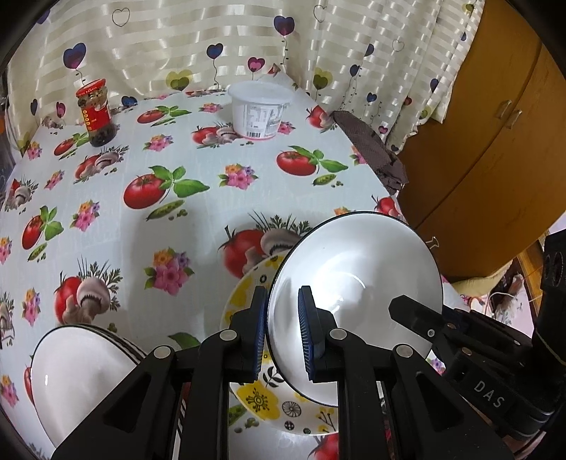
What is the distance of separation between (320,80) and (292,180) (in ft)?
1.491

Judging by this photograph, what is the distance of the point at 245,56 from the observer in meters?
0.411

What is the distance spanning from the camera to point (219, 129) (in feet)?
1.210

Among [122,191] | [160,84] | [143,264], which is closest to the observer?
[143,264]

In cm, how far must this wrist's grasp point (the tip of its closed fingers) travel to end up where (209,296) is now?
11.3

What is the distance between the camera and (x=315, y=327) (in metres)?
0.083

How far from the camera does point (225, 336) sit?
7.7cm

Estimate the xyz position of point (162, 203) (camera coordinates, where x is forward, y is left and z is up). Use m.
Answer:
(0.258, 0.159, 0.046)

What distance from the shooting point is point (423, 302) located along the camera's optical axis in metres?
0.126

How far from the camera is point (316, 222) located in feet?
0.955

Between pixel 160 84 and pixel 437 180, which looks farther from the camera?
pixel 437 180

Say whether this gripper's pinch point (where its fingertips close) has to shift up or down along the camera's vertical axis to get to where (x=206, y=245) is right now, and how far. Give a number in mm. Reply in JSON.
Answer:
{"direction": "up", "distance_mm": 26}

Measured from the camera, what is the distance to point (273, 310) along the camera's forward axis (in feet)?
0.358

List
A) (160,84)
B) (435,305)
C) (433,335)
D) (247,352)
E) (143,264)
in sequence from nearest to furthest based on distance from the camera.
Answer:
1. (247,352)
2. (433,335)
3. (435,305)
4. (143,264)
5. (160,84)

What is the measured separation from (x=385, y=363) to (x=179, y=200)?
283 millimetres

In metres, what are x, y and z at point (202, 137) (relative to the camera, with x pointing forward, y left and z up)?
(0.347, 0.142, 0.182)

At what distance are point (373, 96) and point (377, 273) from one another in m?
0.826

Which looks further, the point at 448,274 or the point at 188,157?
the point at 448,274

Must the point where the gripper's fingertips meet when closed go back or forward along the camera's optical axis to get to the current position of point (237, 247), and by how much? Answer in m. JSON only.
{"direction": "forward", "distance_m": 0.117}

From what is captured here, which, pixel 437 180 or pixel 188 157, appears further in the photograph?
pixel 437 180

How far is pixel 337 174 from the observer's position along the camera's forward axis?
357mm

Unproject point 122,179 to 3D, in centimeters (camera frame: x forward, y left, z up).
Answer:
(26.3, 24.6, 9.0)

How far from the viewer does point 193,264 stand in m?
0.225

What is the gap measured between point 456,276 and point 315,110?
3.096 ft

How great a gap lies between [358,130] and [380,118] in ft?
0.633

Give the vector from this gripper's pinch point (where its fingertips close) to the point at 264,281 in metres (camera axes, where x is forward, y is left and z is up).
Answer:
(0.063, 0.015, -0.005)

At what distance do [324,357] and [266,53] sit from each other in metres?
0.645
